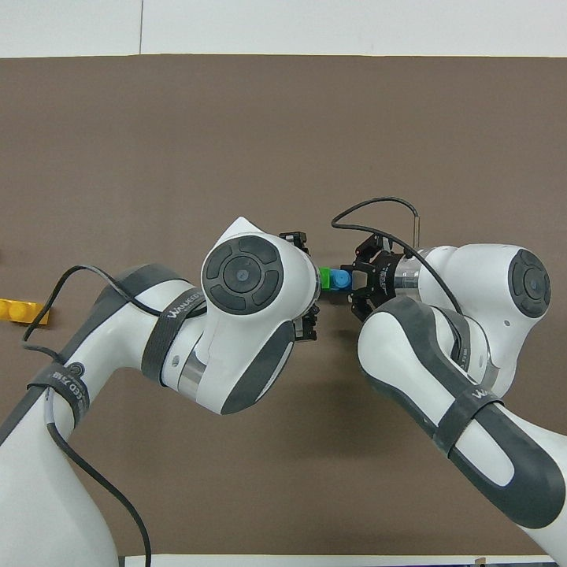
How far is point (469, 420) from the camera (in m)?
0.437
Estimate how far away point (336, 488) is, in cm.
82.1
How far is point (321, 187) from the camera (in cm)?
87.9
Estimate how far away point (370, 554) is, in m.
0.813
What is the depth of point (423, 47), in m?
0.906
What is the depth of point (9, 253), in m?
0.861
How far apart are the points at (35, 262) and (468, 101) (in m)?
0.744
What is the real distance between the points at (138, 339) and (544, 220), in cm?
64.7
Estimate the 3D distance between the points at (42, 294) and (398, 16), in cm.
74.0
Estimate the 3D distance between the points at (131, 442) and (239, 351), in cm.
46.0
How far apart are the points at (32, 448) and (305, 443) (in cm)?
47.9
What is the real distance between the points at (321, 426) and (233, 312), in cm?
43.4
